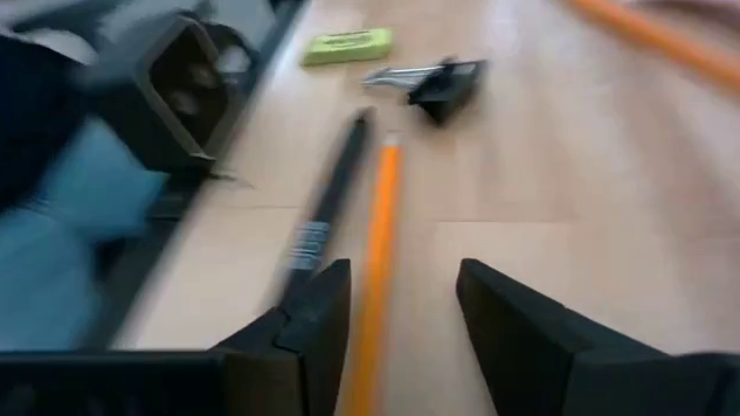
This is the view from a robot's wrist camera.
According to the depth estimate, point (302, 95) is 168 millimetres from the camera.
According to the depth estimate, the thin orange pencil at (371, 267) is 108 millimetres from the camera.
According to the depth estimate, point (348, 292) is 95 millimetres from the camera.
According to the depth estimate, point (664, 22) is 162 millimetres from the camera.
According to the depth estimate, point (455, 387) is 86 millimetres from the camera.
